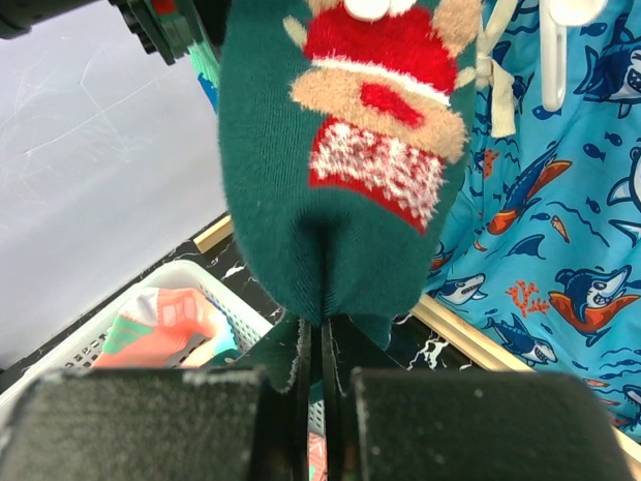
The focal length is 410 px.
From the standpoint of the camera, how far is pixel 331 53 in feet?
0.376

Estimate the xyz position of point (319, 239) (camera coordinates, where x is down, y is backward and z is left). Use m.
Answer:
(0.000, -0.111, 0.000)

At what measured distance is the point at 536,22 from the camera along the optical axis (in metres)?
0.223

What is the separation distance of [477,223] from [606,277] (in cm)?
9.9

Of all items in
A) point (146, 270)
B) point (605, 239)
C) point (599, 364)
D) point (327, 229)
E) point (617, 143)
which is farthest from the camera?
point (146, 270)

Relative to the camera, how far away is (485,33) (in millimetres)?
232

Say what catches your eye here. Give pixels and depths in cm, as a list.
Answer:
- large blue shark-patterned cloth (566, 201): 30.5 cm

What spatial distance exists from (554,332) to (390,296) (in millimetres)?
321

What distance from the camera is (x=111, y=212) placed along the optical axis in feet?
1.926

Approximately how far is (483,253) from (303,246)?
260 millimetres

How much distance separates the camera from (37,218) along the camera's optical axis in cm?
52.6

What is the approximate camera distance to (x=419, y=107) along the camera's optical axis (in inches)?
4.65

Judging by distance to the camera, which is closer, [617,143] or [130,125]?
[617,143]

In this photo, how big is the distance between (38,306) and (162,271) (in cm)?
26.1

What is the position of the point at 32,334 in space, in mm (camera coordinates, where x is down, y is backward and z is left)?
(140, -595, 429)

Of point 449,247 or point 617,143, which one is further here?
point 449,247

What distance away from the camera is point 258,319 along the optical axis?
0.409 metres

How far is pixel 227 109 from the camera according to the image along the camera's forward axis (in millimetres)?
110
